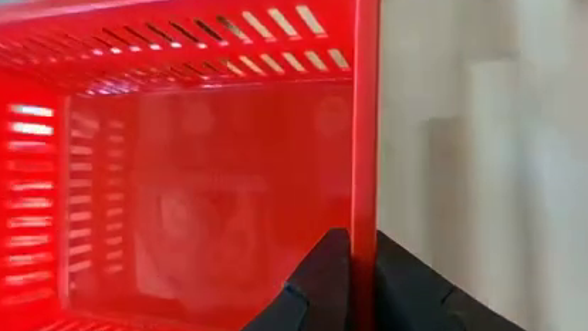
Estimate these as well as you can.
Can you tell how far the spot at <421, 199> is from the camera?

Its depth is about 38.5 centimetres.

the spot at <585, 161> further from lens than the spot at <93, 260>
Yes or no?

yes

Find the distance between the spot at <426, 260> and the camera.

Somewhere near 36.7 centimetres.

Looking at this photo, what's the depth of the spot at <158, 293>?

The spot at <158, 293> sits about 18.7 centimetres away.

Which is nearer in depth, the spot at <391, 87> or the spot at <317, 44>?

Closer: the spot at <317, 44>

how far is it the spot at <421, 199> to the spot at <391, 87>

That's roughly 11.4 centimetres.

